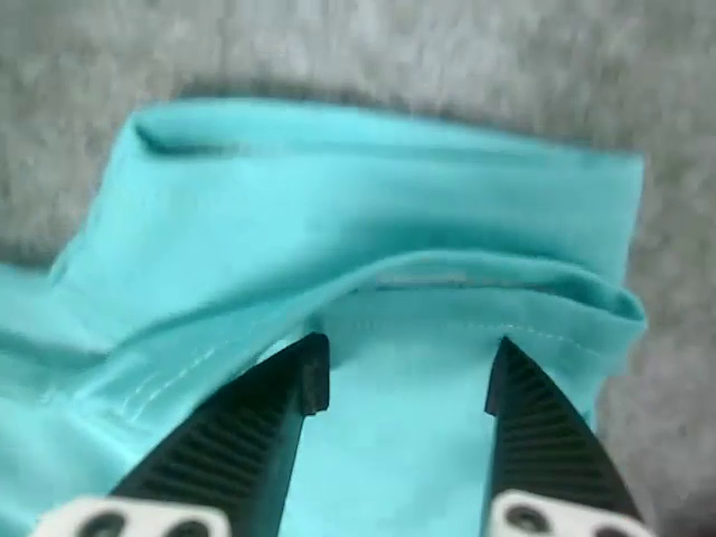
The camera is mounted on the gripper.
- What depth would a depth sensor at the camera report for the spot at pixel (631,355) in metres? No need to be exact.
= 0.13
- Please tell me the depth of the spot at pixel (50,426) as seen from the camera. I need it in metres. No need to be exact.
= 0.13
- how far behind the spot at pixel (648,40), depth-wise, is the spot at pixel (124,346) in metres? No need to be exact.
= 0.02
